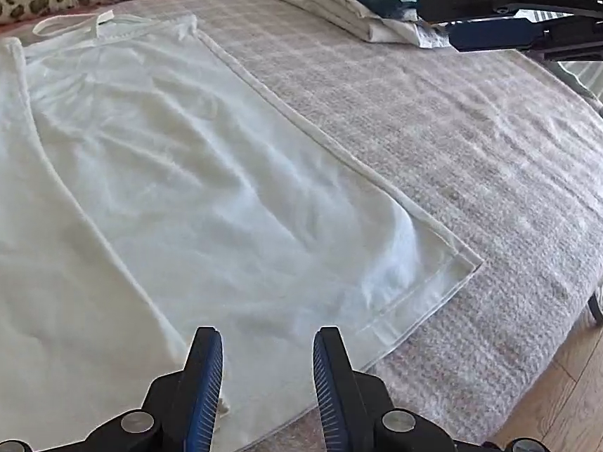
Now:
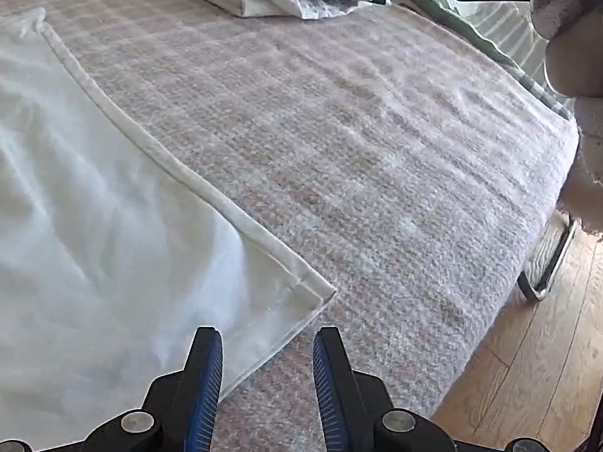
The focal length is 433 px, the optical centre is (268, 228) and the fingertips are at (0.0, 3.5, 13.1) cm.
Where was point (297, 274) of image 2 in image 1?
[455, 247]
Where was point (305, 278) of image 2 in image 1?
[461, 250]
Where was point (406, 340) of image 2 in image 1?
[530, 305]
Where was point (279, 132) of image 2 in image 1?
[421, 142]
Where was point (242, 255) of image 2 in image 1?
[413, 231]
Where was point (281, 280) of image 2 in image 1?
[445, 251]
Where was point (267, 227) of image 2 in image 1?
[428, 212]
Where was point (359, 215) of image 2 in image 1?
[489, 211]
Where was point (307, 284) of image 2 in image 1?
[463, 255]
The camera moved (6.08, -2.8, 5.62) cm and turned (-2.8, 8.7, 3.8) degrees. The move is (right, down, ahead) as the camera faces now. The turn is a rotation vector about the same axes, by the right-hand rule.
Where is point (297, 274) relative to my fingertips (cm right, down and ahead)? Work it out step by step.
Match in image 1: (455, 247)
Lens distortion: too large to triangulate
Depth ≈ 20.0 cm
Right of the camera = (x - centre x) * depth / focal length = (297 - 268) * 20.0 / 433 = 1.3 cm
Down from the camera = (y - centre y) * depth / focal length = (274 - 228) * 20.0 / 433 = 2.1 cm
Offset = (right, down, depth) - fingertips = (1.3, 2.1, 20.0) - (0.0, 3.5, 13.1) = (1.3, -1.4, 6.9) cm
If I closed now, would that point be between the fingertips? no
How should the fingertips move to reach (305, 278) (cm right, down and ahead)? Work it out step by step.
Match in image 1: (461, 250)
Lens distortion: too large to triangulate
Depth ≈ 20.0 cm
Right of the camera = (x - centre x) * depth / focal length = (305 - 268) * 20.0 / 433 = 1.7 cm
Down from the camera = (y - centre y) * depth / focal length = (278 - 228) * 20.0 / 433 = 2.3 cm
Offset = (right, down, depth) - fingertips = (1.7, 2.3, 20.0) - (0.0, 3.5, 13.1) = (1.7, -1.2, 6.9) cm
If I closed now, would that point be between the fingertips? no
